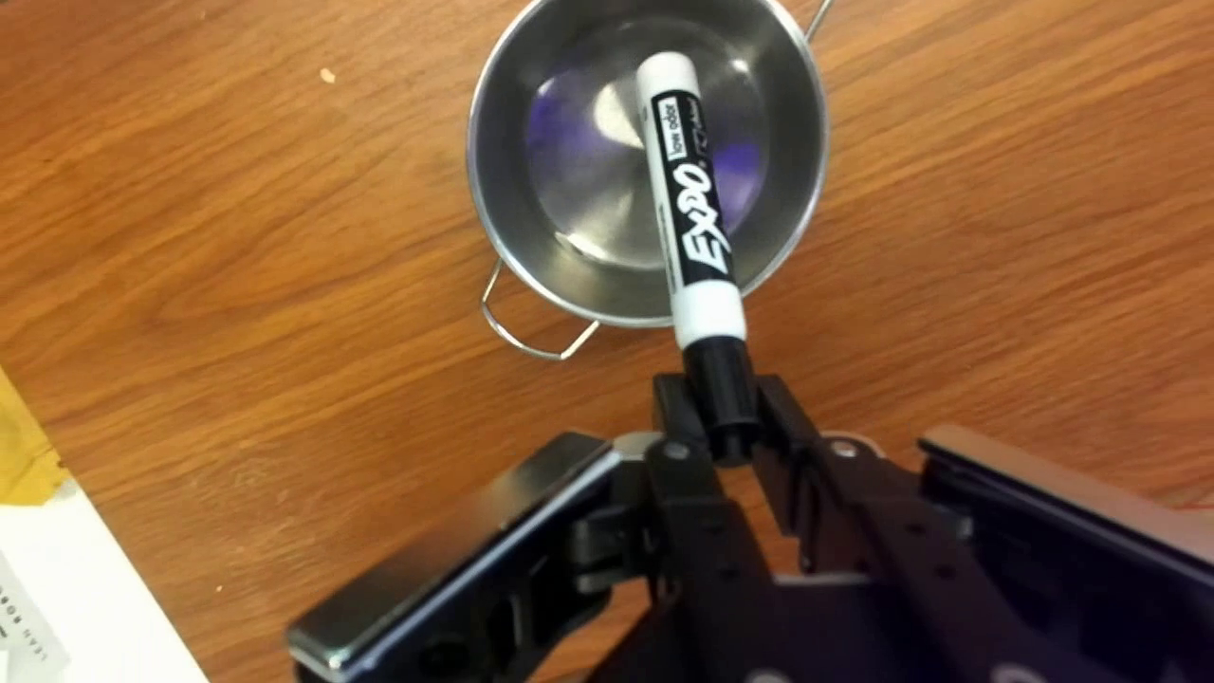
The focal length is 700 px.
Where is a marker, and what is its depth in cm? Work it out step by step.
Location: (706, 297)
Edge pixels: (666, 262), (732, 252)
Size in pixels = √((732 - 666)² + (262 - 252)²) = 67 px
Real size ≈ 1.6 cm
Depth = focal length × real size / size in pixels = 700 × 1.6 / 67 = 16.7 cm
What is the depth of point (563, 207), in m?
0.257
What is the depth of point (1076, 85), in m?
0.239
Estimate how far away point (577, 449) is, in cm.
12.6
